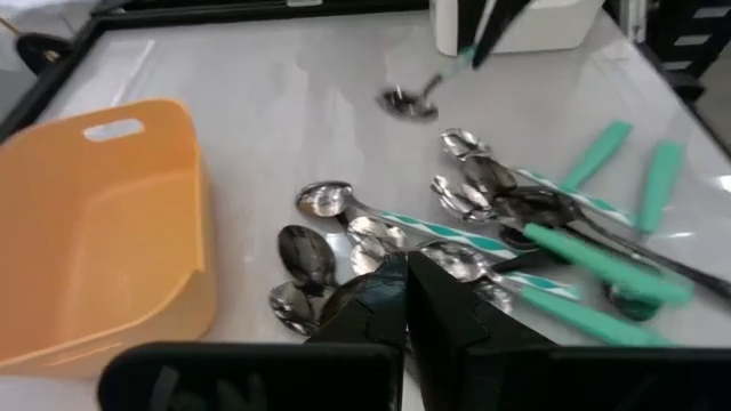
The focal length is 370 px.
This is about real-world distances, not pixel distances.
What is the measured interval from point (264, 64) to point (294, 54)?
4.2cm

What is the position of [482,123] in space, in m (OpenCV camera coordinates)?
(0.121, -0.090, 0.391)

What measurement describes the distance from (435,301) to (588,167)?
32.3 centimetres

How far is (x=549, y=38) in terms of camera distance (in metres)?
0.438

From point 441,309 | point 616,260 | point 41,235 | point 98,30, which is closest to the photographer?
point 441,309

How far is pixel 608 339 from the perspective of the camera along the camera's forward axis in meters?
0.242

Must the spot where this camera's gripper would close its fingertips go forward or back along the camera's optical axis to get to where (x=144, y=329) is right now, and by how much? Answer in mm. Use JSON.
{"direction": "forward", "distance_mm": 107}

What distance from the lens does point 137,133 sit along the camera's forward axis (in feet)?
1.083

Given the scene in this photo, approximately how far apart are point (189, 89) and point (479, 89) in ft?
1.158

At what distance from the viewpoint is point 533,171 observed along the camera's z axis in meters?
0.348

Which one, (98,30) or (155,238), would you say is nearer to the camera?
(155,238)

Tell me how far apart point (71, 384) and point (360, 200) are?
25.7cm

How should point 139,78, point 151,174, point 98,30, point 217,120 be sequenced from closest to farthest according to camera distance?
1. point 151,174
2. point 217,120
3. point 139,78
4. point 98,30

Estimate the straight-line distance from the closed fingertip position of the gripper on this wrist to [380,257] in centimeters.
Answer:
17.9

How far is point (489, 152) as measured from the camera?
1.196 ft

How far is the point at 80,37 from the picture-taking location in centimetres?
51.8

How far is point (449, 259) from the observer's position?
28.3cm

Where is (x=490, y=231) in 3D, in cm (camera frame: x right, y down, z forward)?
(10.1, 1.8, 30.7)

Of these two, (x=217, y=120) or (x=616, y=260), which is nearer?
(x=616, y=260)

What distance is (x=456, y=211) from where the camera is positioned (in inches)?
12.29

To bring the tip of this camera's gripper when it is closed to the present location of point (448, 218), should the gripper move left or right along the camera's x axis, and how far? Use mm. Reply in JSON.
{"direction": "right", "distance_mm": 59}

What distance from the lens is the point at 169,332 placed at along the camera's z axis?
0.237 meters

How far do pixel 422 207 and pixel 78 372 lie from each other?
278 millimetres

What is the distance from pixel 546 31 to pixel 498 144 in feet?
0.564

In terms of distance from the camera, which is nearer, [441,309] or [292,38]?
[441,309]

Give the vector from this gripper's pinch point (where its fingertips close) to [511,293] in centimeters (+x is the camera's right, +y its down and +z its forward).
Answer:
(9.4, 4.3, 16.0)

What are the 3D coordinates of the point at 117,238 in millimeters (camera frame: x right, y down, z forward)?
(-225, 26, 327)
